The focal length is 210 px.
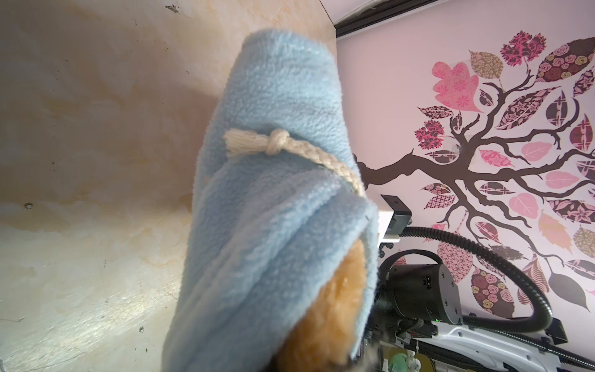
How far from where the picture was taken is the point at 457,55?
2.020 ft

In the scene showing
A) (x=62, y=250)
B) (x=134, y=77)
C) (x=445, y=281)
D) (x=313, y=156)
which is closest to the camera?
(x=313, y=156)

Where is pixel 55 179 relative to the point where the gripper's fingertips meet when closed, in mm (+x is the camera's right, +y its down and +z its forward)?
(-168, -50, 49)

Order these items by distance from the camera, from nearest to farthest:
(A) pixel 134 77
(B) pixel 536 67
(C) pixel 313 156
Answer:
(C) pixel 313 156, (A) pixel 134 77, (B) pixel 536 67

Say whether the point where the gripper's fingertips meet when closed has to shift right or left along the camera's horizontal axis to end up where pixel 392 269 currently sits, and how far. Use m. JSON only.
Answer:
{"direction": "right", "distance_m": 0.123}

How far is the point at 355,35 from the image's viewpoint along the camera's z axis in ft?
2.478

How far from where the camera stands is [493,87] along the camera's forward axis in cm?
58.0

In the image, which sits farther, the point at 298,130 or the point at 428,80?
the point at 428,80

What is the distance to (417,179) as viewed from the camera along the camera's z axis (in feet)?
2.230

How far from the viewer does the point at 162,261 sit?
0.659ft

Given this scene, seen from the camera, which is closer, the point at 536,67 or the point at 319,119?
the point at 319,119

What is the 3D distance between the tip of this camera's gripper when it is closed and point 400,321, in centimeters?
26.6

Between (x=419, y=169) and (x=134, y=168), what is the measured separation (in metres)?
0.725

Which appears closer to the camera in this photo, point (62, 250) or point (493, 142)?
point (62, 250)

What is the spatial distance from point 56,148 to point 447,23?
882mm

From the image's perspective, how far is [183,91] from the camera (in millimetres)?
227

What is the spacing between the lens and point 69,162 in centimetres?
14.9

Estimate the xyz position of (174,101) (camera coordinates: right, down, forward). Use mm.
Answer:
(-133, -74, 217)

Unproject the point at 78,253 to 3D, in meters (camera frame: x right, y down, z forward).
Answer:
(-0.162, 0.052, 0.151)

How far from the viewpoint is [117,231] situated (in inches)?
6.73

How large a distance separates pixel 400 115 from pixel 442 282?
1.902 ft

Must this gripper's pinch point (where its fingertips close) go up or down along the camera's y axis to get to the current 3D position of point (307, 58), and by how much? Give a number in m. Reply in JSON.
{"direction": "up", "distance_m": 0.099}

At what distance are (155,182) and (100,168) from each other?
41 mm

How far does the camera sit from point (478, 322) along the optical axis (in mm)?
299

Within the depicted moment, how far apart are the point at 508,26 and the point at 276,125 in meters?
0.829

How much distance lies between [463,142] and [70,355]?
2.713 feet

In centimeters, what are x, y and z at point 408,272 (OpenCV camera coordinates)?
(13.2, 10.9, 25.4)
